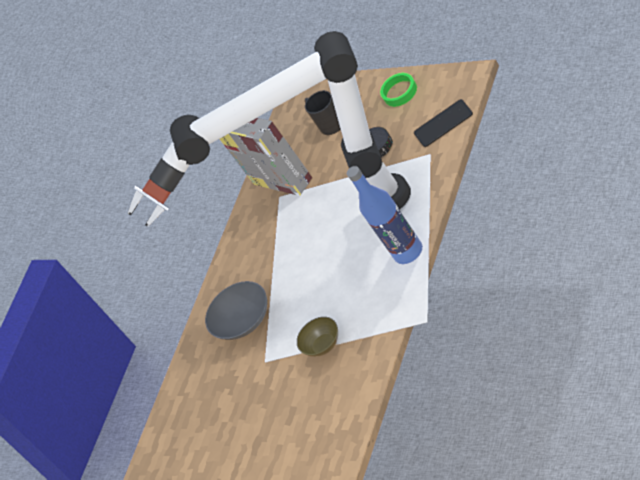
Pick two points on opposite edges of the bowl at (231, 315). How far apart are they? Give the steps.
Actual span ≈ 16.2 cm
Opposite edges: (213, 335), (261, 286)
Apparent span = √((261 − 213)² + (335 − 286)²) = 69 px
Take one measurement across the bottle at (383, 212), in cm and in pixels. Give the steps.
Actual span ≈ 7.5 cm
Opposite edges: (368, 223), (395, 204)
Apparent span = √((395 − 368)² + (223 − 204)²) = 33 px
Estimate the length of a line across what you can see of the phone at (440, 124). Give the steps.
Actual span ≈ 14.6 cm
Opposite edges: (418, 140), (467, 106)
Apparent span = √((467 − 418)² + (140 − 106)²) = 60 px
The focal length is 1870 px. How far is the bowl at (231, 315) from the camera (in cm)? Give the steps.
Depth = focal length × actual span / apparent span = 1870 × 16.2 / 69 = 439.0 cm
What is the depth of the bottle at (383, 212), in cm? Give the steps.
Depth = focal length × actual span / apparent span = 1870 × 7.5 / 33 = 425.0 cm
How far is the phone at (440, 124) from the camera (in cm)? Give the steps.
Depth = focal length × actual span / apparent span = 1870 × 14.6 / 60 = 455.0 cm
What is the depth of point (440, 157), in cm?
450.8
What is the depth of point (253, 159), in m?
4.61
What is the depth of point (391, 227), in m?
4.25
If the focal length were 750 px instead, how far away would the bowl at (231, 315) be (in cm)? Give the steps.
Depth = focal length × actual span / apparent span = 750 × 16.2 / 69 = 176.1 cm
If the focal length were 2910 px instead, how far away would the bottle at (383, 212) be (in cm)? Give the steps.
Depth = focal length × actual span / apparent span = 2910 × 7.5 / 33 = 661.4 cm
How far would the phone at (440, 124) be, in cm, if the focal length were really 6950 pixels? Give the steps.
Depth = focal length × actual span / apparent span = 6950 × 14.6 / 60 = 1691.2 cm
